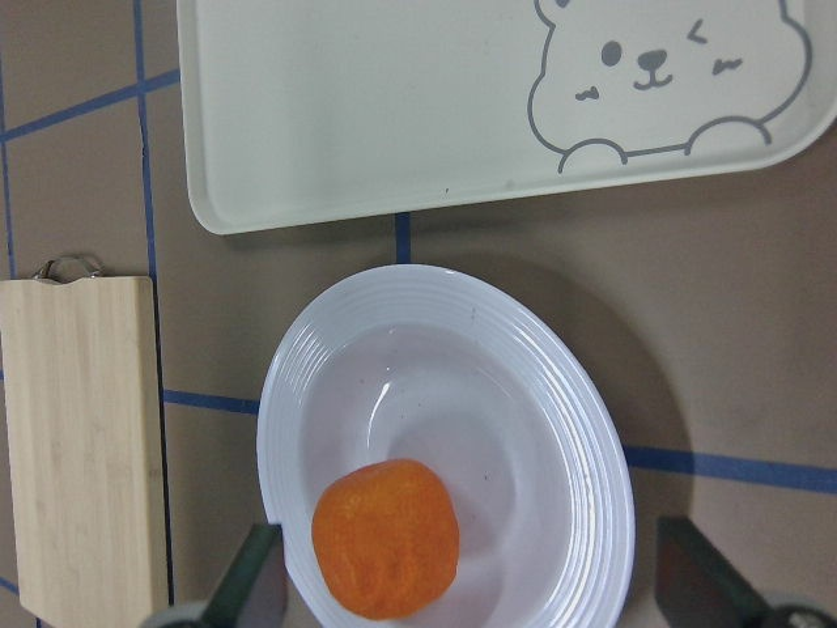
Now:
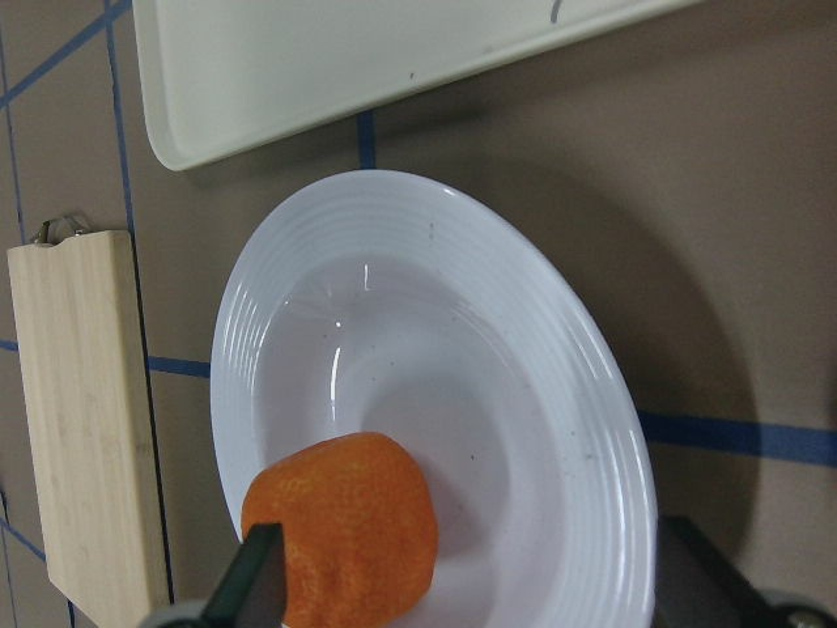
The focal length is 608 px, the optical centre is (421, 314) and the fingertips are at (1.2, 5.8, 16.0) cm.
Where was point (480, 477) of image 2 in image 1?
[491, 493]
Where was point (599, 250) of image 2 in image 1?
[587, 329]
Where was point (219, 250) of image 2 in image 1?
[254, 303]
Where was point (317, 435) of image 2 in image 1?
[349, 461]
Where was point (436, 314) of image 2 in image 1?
[461, 368]
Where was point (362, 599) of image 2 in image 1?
[415, 585]
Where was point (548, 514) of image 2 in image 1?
[549, 520]
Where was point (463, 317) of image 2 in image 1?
[486, 373]
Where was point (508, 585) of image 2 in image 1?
[513, 576]
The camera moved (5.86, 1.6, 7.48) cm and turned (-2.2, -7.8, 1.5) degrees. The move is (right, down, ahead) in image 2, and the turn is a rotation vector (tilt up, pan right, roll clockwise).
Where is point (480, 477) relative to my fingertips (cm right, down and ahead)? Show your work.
In image 1: (491, 493)
Lens distortion: small
Without the rotation = (491, 493) rotated by (2.2, 7.8, -1.5) degrees = (580, 469)
Disparity in x = 580 - 480 = 100 px
Pixels from centre = 580 - 421 = 159 px
Depth = (focal length * move right - pixels from centre * move ahead) / disparity = (608 * 5.86 - 159 * 7.48) / 100 = (3562.88 - 1189.32) / 100 = 2373.56 / 100 = 23.7 cm
Right of the camera = (x - centre x) * depth / focal length = (480 - 421) * 23.7 / 608 = 2.3 cm
Down from the camera = (y - centre y) * depth / focal length = (477 - 314) * 23.7 / 608 = 6.4 cm
From the fingertips = (right, down, depth) - fingertips = (2.3, 6.4, 23.7) - (1.2, 5.8, 16.0) = (1.1, 0.6, 7.7) cm
Between the fingers? no
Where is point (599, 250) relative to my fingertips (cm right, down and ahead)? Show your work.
In image 1: (587, 329)
Lens distortion: small
Without the rotation = (587, 329) rotated by (2.2, 7.8, -1.5) degrees = (680, 300)
Disparity in x = 680 - 599 = 81 px
Pixels from centre = 680 - 421 = 259 px
Depth = (focal length * move right - pixels from centre * move ahead) / disparity = (608 * 5.86 - 259 * 7.48) / 81 = (3562.88 - 1937.32) / 81 = 1625.56 / 81 = 20.1 cm
Right of the camera = (x - centre x) * depth / focal length = (599 - 421) * 20.1 / 608 = 5.9 cm
Down from the camera = (y - centre y) * depth / focal length = (250 - 314) * 20.1 / 608 = -2.1 cm
From the fingertips = (right, down, depth) - fingertips = (5.9, -2.1, 20.1) - (1.2, 5.8, 16.0) = (4.7, -7.9, 4.1) cm
Between the fingers? no
